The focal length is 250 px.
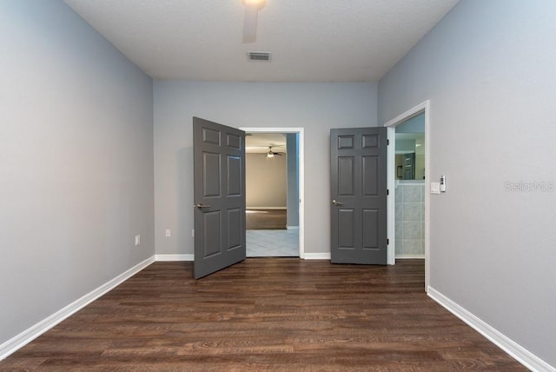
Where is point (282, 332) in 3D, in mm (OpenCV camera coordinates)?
(38, 1178, 2045)

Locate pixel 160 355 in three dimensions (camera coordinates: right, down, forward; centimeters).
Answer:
(-83, 119, 178)

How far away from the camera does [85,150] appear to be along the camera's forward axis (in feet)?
8.38

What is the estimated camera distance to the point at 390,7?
2316 mm

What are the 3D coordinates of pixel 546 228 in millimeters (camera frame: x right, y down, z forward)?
(1659, 261, 1573)

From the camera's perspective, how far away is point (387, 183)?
372 cm

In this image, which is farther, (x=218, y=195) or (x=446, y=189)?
(x=218, y=195)

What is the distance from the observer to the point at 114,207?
298cm

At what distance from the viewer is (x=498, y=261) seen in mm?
1903

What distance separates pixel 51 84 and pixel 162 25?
115cm

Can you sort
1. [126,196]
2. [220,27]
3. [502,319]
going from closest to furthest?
[502,319], [220,27], [126,196]

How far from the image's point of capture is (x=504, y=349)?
1825 millimetres

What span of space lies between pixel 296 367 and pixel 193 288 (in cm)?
168

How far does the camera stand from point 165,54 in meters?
3.15

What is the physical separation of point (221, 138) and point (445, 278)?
10.1 feet

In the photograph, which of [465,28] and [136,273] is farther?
[136,273]

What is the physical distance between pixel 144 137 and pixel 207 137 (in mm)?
1049

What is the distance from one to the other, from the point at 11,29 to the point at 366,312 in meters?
3.60

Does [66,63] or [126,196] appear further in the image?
[126,196]

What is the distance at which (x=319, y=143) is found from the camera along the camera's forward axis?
13.3ft

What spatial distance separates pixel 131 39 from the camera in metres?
2.84

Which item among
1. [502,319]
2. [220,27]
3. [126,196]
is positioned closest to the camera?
[502,319]

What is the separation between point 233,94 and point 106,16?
1.81 m
